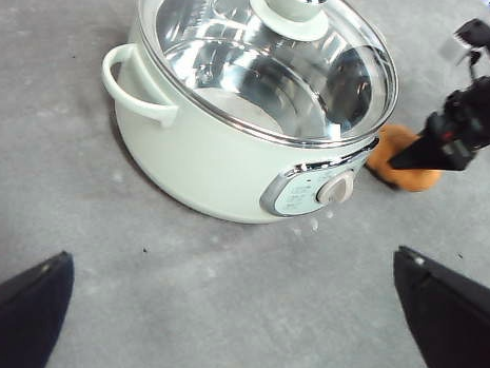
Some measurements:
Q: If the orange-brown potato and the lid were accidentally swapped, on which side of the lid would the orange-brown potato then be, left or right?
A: left
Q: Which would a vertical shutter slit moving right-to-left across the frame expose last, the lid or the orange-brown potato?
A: the lid
